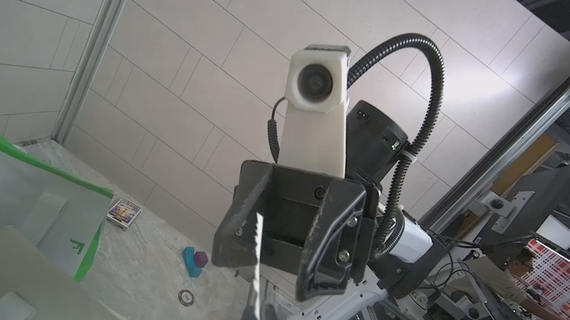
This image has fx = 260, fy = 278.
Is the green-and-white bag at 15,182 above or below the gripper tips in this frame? above
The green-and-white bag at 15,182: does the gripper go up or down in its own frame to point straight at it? down
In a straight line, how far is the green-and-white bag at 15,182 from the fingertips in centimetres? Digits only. 36.1
